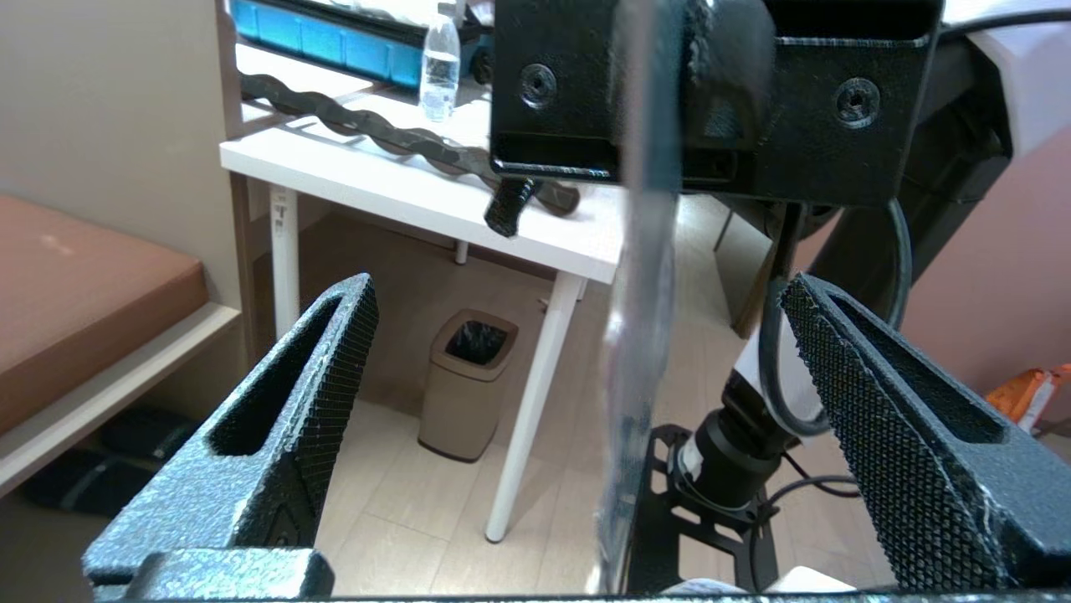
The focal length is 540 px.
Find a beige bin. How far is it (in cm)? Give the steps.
Pixel: (463, 390)
Endpoints: (448, 457), (481, 311)
Apparent size = √((481 - 448)² + (457 - 311)²) = 150 px
Real size ≈ 35.4 cm
Distance = focal length · real size / apparent size = 540 · 35.4 / 150 = 127.4 cm
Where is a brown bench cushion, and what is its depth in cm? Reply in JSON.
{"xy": [98, 287], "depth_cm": 75.2}
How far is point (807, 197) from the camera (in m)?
0.135
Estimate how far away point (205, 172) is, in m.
0.790
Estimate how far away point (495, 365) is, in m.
1.155
